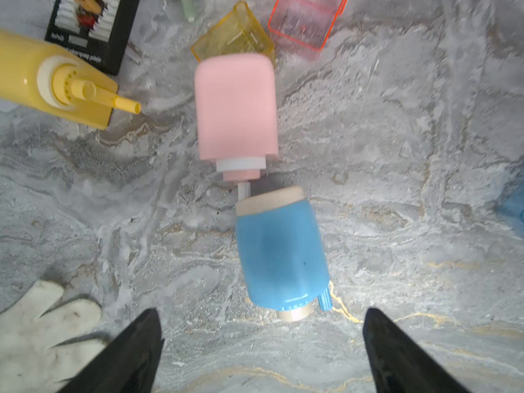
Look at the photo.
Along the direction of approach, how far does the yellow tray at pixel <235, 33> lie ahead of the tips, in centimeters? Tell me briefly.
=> 20.1 cm along the approach axis.
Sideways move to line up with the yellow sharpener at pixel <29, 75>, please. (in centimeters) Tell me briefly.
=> Approximately 15.5 cm left.
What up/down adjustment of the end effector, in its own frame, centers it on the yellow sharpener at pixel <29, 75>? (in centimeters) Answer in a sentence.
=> In the end effector's frame, the vertical correction needed to align with the yellow sharpener at pixel <29, 75> is 7.4 cm up.
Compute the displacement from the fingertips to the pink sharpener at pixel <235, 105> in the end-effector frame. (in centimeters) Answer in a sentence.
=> Shift 1.8 cm left, 5.9 cm up and 10.0 cm forward.
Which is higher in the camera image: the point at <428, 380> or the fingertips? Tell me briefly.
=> The fingertips are higher in the camera image.
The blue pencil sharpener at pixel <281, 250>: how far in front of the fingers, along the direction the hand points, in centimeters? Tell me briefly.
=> Roughly 5.3 cm ahead of the tips.
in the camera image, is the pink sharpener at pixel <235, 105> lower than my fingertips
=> No.
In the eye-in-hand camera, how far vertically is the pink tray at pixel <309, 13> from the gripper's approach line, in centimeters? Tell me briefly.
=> Roughly 11.7 cm up.
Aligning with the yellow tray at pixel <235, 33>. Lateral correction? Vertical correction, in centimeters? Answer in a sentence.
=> Move the gripper 2.5 cm left and 10.1 cm up.
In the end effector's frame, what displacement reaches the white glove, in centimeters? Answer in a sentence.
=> Go 25.9 cm left, 16.1 cm down and 8.7 cm forward.
